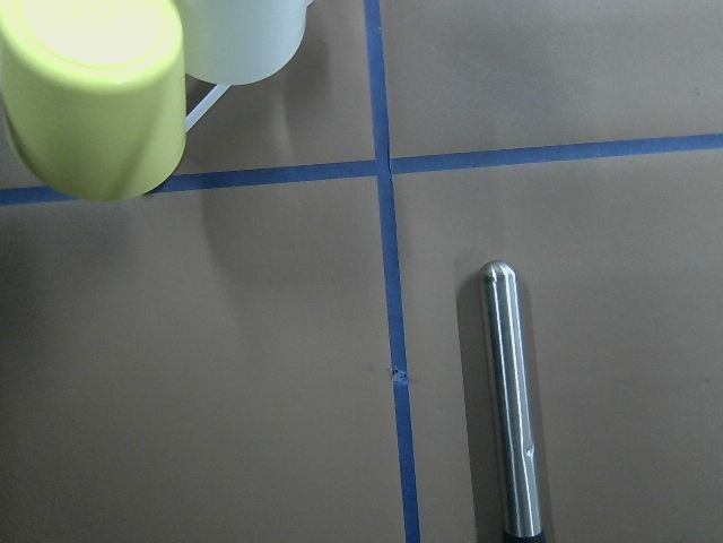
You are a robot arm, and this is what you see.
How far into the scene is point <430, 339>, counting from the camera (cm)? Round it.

34 cm.

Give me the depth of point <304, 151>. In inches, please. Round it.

13 in.

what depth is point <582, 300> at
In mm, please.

340 mm.

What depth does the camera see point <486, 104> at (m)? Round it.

0.33 m.

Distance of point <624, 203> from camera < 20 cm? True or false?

False.

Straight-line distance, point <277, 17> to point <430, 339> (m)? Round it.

0.21 m.

